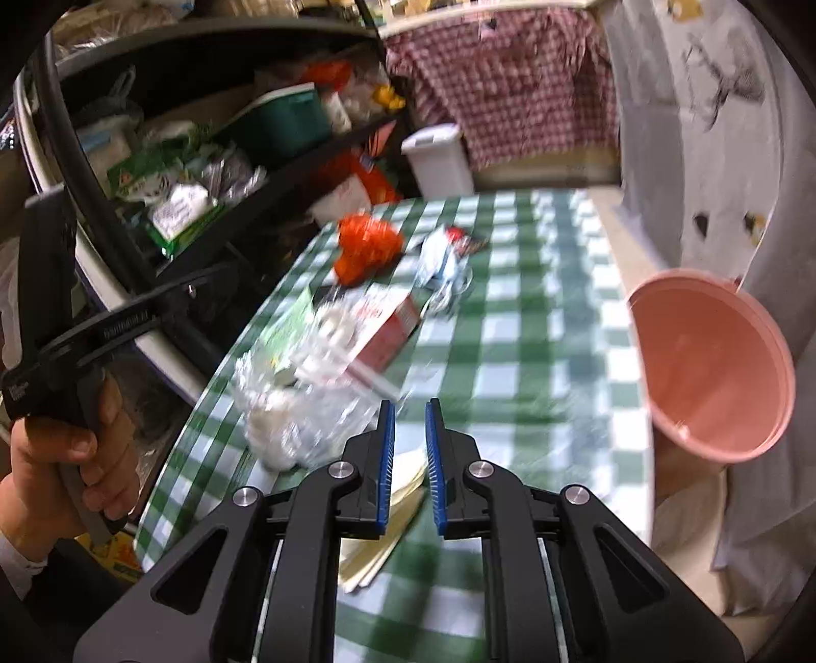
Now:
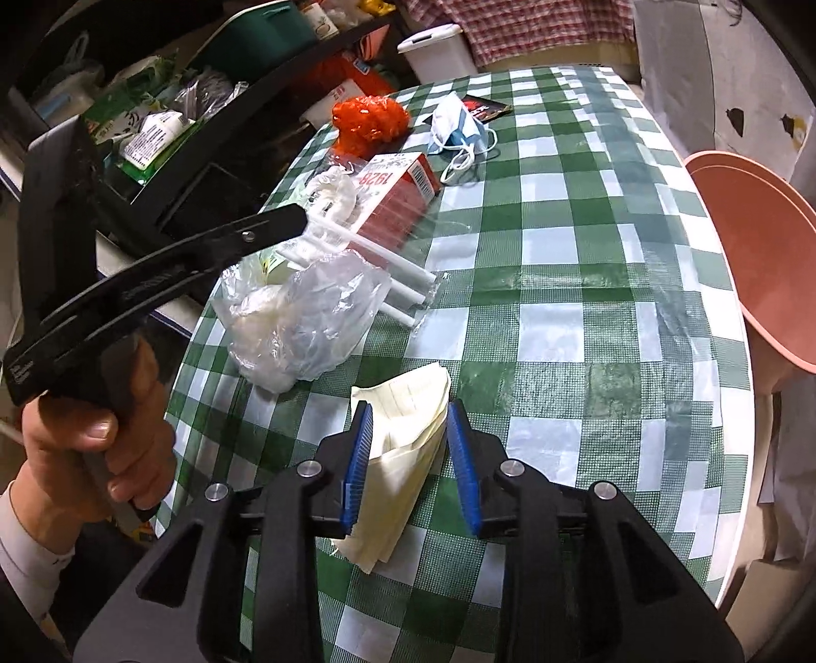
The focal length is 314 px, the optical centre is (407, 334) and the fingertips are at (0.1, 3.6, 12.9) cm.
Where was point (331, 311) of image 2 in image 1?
[333, 421]
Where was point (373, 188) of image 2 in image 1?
[367, 321]
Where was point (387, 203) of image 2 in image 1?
[377, 336]
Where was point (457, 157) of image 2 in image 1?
[436, 296]
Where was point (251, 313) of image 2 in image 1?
[269, 409]
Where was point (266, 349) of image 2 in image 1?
[277, 437]
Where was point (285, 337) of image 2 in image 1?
[294, 431]
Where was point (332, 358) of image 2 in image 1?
[331, 454]
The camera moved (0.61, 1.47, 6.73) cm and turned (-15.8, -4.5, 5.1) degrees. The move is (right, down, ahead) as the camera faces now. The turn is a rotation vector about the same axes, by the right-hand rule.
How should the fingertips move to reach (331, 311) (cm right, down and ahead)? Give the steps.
In image 1: (333, 421)
Lens distortion: too large to triangulate
Depth ~ 14.6 cm
Right of the camera = (x - centre x) * depth / focal length = (331 - 407) * 14.6 / 314 = -3.5 cm
Down from the camera = (y - centre y) * depth / focal length = (311 - 334) * 14.6 / 314 = -1.1 cm
Offset = (right, down, depth) - fingertips = (-3.5, -1.1, 14.6) - (0.1, 3.6, 12.9) = (-3.6, -4.7, 1.7) cm
Is that point where the fingertips would close? no
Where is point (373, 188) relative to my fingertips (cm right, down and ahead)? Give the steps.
In image 1: (367, 321)
Lens distortion: too large to triangulate
Depth ~ 20.0 cm
Right of the camera ~ -2.4 cm
Down from the camera ~ -10.1 cm
Offset = (right, down, depth) - fingertips = (-2.4, -10.1, 20.0) - (0.1, 3.6, 12.9) = (-2.5, -13.7, 7.1) cm
Is that point where the fingertips would close? no
